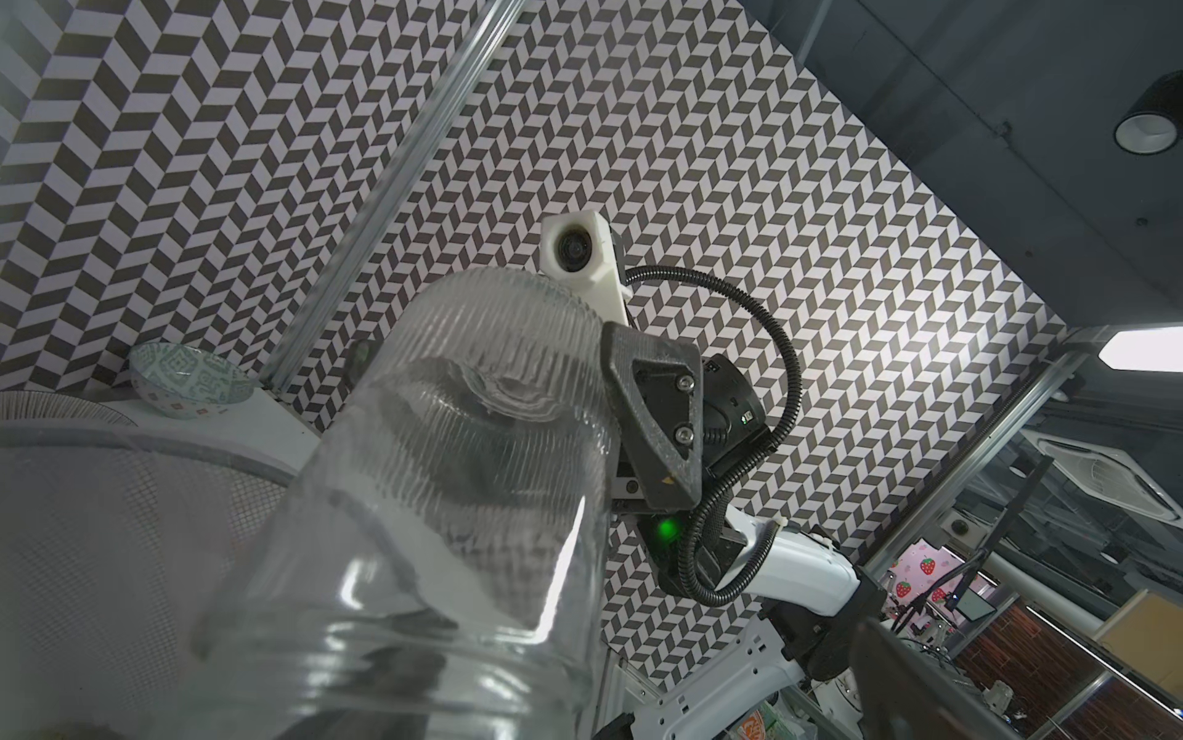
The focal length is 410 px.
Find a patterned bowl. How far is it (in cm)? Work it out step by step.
Location: (182, 378)
Edge pixels: (180, 418), (197, 349)
Size in the image = sqrt((197 - 180)^2 + (418 - 349)^2) = 71 px
Real size: about 9.2 cm
Depth = focal length * real size / size in the image = 410 * 9.2 / 71 = 53.1 cm
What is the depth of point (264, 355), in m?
0.697
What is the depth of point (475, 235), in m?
0.701
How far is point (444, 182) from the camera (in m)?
0.691
